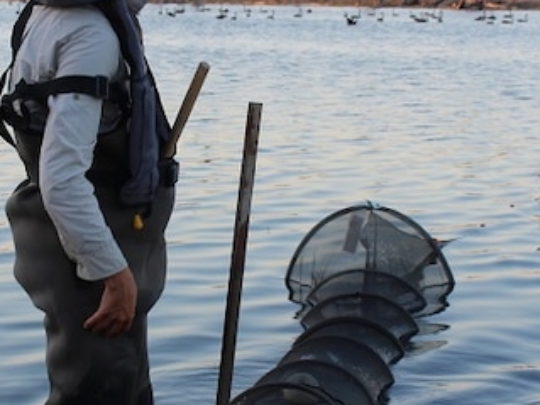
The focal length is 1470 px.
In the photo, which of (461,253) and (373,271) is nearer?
(373,271)

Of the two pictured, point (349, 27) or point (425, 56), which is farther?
point (349, 27)

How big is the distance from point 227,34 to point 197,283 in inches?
1611

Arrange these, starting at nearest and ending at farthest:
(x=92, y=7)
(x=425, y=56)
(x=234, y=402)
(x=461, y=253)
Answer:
(x=92, y=7), (x=234, y=402), (x=461, y=253), (x=425, y=56)

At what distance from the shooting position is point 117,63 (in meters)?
4.14

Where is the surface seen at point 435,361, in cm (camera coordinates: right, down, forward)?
(85, 82, 760)

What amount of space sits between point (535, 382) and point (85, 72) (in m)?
3.92

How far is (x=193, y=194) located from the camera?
13.0 meters

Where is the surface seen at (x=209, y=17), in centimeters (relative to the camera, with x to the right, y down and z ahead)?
(-281, -850, 6726)

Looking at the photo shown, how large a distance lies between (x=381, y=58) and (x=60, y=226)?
32819mm

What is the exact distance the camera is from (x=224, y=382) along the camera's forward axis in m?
4.80

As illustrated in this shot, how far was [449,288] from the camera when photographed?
28.4 ft

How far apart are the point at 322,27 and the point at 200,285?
4738cm

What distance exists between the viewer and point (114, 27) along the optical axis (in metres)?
4.16

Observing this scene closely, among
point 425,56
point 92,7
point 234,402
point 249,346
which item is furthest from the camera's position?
point 425,56

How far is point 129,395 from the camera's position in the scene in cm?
453

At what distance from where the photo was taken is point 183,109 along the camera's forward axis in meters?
4.42

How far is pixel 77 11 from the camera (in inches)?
162

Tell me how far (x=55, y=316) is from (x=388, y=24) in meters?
57.2

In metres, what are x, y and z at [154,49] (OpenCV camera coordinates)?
(-3.18, -4.21, 40.31)

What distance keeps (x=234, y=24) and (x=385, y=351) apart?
52.0 metres

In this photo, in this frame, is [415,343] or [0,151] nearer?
[415,343]

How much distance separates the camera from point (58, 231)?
4.15 metres
